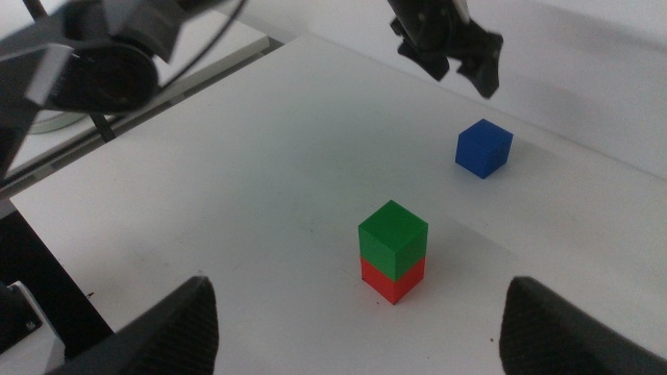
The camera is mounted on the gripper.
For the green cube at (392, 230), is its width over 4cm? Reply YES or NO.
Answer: YES
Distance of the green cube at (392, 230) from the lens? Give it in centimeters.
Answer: 45.6cm
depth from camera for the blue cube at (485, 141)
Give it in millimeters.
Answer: 615mm
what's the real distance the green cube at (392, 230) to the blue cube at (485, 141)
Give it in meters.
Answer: 0.237m
